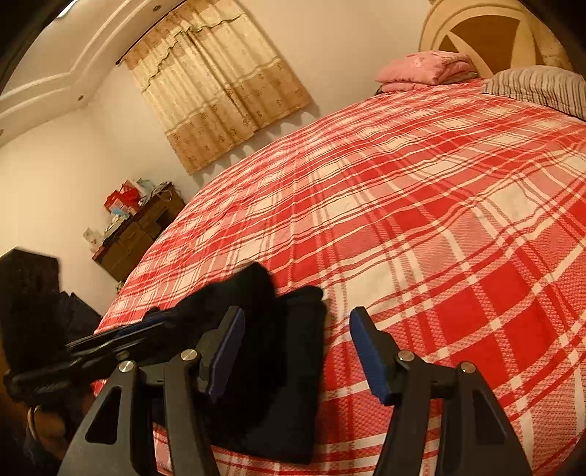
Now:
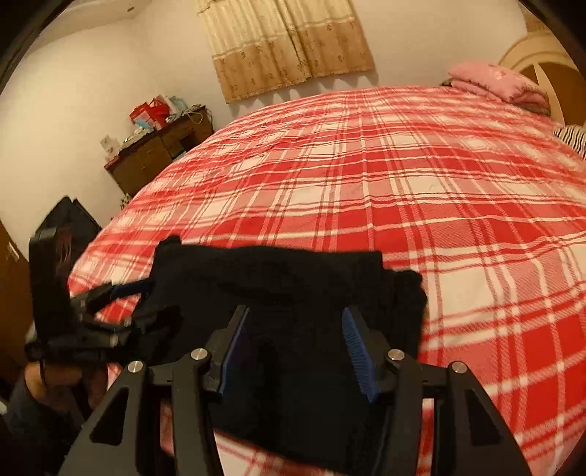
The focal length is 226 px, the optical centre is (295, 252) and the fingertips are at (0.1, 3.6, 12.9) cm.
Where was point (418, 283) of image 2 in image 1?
[320, 298]
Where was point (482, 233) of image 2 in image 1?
[386, 230]
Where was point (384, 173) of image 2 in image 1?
[308, 209]
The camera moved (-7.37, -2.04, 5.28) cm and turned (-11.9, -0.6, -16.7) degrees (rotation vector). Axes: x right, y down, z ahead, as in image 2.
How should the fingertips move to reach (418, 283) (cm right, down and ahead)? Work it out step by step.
Same point in image 1: (320, 298)
Lens distortion: too large to triangulate
Depth by eye ≈ 14.6 cm
Right of the camera ≈ 9.0 cm
Down from the camera ≈ 2.3 cm
From the fingertips = (right, down, depth) − fingertips = (9.0, 2.3, 14.6) − (0.1, 3.6, 12.9) = (8.9, -1.3, 1.7) cm
Would closing now pinch that exact spot? no
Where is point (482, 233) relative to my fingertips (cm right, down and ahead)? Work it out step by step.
Same point in image 1: (386, 230)
Lens distortion: too large to triangulate
Depth by eye ≈ 16.2 cm
Right of the camera ≈ 18.2 cm
Down from the camera ≈ -1.8 cm
From the fingertips = (right, down, depth) − fingertips = (18.2, -1.8, 16.2) − (0.1, 3.6, 12.9) = (18.1, -5.4, 3.3) cm
Would closing now pinch that exact spot? no
